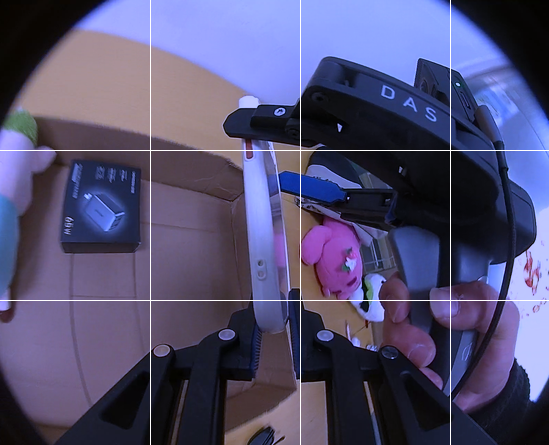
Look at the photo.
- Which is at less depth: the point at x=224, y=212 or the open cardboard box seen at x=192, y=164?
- For the point at x=224, y=212 versus the open cardboard box seen at x=192, y=164, closer to the camera is the open cardboard box seen at x=192, y=164.
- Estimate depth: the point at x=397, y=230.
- Seen from the camera, the point at x=397, y=230 lies at a depth of 0.099 meters.
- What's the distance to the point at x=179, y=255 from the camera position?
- Along the camera's viewing axis, the point at x=179, y=255 is 0.269 meters out.
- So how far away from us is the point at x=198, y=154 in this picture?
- Relative to the camera, the point at x=198, y=154 sits at a depth of 0.268 meters.
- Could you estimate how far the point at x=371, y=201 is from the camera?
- The distance between the camera and the point at x=371, y=201 comes out to 0.157 meters.
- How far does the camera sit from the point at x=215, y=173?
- Along the camera's viewing axis, the point at x=215, y=173 is 0.309 meters out.
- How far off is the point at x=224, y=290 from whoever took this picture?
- Along the camera's viewing axis, the point at x=224, y=290 is 0.303 meters out.
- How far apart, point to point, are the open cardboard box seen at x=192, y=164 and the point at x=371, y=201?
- The 3D distance between the open cardboard box seen at x=192, y=164 and the point at x=371, y=201 comes to 0.236 meters.
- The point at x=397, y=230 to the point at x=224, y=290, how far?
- The distance from the point at x=397, y=230 to the point at x=224, y=290 is 0.266 meters.
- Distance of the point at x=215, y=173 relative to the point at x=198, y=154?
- The segment joining the point at x=198, y=154 and the point at x=215, y=173 has a length of 0.047 meters.
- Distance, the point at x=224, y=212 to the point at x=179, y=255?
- As the crow flies, the point at x=224, y=212 to the point at x=179, y=255 is 0.118 meters.
